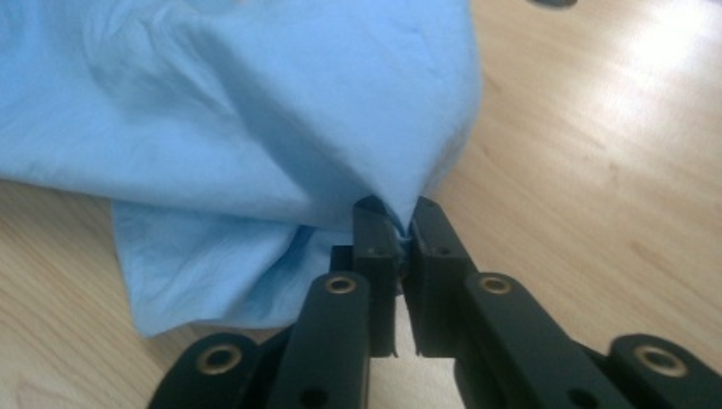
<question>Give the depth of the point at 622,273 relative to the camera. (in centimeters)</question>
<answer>The camera is separated from the point at 622,273 by 18.5 cm.</answer>
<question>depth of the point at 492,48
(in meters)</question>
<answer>From where the picture was taken, the point at 492,48 is about 0.265 m away.</answer>
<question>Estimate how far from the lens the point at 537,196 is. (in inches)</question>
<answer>From the lens, the point at 537,196 is about 8.1 in away.</answer>
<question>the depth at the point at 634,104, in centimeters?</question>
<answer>The point at 634,104 has a depth from the camera of 24.4 cm.</answer>
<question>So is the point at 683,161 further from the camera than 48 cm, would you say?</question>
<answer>no</answer>
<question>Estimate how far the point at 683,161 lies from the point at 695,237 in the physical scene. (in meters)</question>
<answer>distance from the point at 695,237 to the point at 683,161 is roughly 0.053 m</answer>
